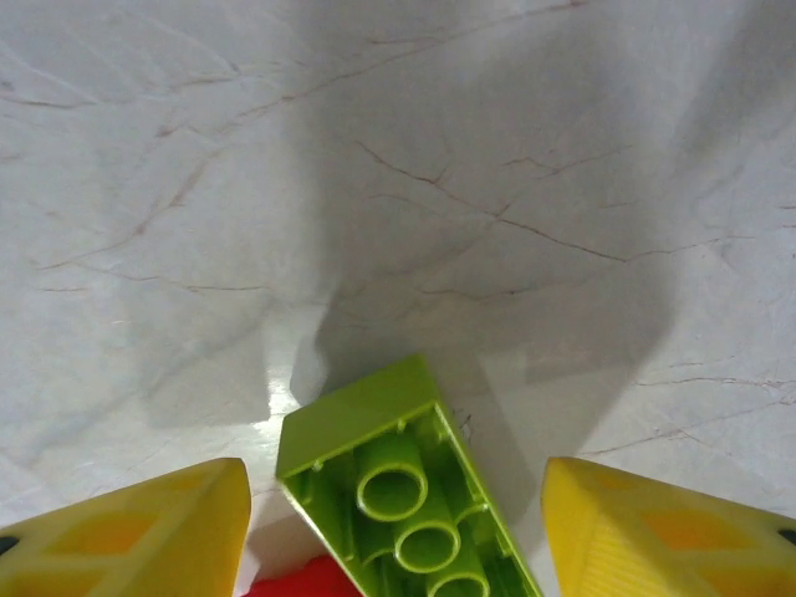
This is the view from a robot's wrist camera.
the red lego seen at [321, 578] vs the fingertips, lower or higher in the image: Lower
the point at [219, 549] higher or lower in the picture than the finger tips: Lower
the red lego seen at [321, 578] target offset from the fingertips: Left by 1.7cm, down by 3.4cm and forward by 0.4cm
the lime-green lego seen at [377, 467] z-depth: 8.6cm
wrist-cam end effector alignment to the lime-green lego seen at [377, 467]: Left by 0.3cm and up by 0.8cm
